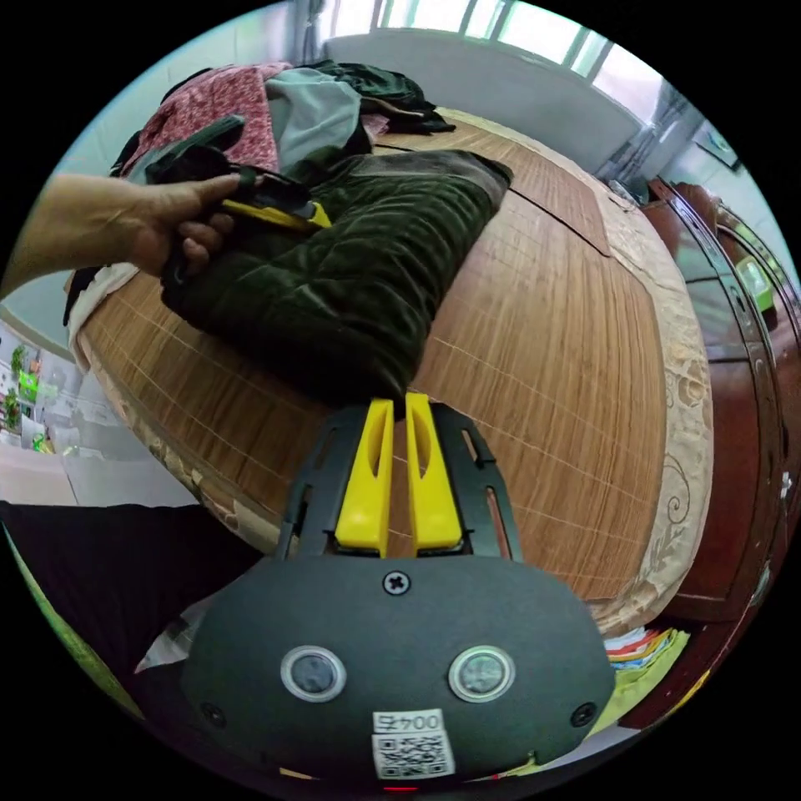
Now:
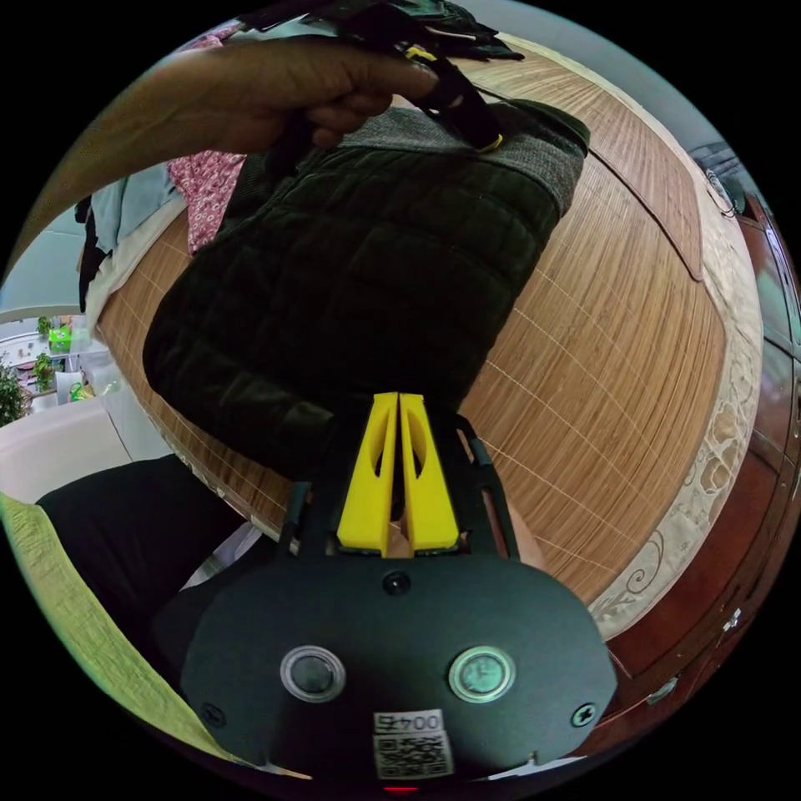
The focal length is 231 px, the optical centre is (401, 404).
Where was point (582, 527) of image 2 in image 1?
[601, 449]
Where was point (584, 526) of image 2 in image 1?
[602, 448]
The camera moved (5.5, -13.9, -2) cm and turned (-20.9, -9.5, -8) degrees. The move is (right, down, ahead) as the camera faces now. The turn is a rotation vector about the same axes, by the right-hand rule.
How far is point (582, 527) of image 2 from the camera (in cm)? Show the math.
Same point in image 1: (601, 449)
Lens distortion: too large to triangulate
Depth ≈ 21.6 cm
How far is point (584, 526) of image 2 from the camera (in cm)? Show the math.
Same point in image 1: (602, 448)
Lens distortion: too large to triangulate
Depth ≈ 21.5 cm
